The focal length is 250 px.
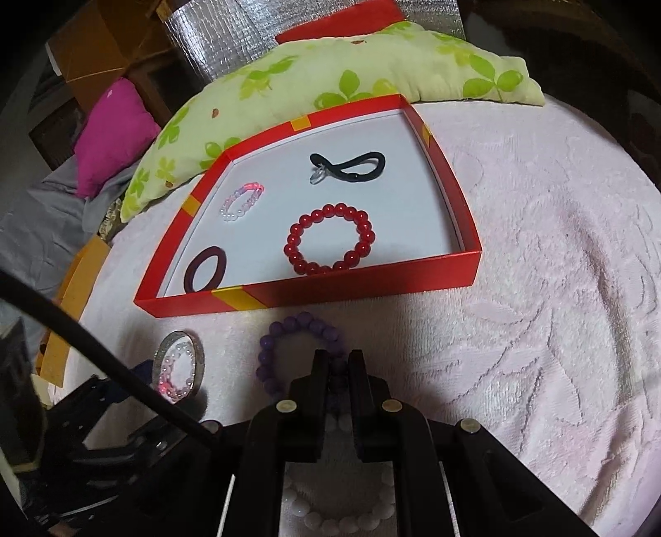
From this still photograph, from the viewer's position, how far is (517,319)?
0.109 meters

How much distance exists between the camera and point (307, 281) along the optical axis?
0.130 meters

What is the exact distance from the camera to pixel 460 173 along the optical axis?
0.588ft

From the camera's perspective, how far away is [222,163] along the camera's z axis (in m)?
0.312

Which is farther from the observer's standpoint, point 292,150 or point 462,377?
point 292,150

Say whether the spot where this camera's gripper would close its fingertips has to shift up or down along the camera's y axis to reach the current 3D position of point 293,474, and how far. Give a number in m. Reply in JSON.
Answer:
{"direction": "down", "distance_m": 0.057}

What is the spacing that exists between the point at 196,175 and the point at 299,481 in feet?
1.648

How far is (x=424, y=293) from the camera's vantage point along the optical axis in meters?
0.135

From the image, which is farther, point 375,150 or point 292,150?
point 292,150

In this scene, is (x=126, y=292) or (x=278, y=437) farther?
(x=126, y=292)

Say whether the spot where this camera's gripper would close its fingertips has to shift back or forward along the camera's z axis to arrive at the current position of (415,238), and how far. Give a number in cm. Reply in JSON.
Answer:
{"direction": "forward", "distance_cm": 2.3}

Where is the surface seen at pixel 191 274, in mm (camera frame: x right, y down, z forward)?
(-131, -15, 204)

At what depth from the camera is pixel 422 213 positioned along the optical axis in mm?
162

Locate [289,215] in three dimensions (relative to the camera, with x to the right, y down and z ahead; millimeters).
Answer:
(-38, -63, 203)

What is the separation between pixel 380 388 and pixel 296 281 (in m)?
0.069

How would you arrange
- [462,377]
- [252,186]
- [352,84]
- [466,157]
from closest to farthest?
1. [462,377]
2. [466,157]
3. [252,186]
4. [352,84]

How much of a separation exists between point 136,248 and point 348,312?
401mm

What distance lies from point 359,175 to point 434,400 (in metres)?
0.174

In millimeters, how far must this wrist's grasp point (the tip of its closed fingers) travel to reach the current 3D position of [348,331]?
18

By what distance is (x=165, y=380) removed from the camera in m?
0.159

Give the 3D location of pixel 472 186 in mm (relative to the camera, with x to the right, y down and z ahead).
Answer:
(110, -84, 168)

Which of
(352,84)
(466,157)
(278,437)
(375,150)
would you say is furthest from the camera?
(352,84)

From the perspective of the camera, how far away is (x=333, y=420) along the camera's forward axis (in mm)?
113

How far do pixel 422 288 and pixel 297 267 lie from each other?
8.0cm

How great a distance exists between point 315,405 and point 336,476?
0.053m

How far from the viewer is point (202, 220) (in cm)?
26.0

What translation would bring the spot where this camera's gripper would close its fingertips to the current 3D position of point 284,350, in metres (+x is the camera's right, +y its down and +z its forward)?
(-0.031, -0.002, 0.014)
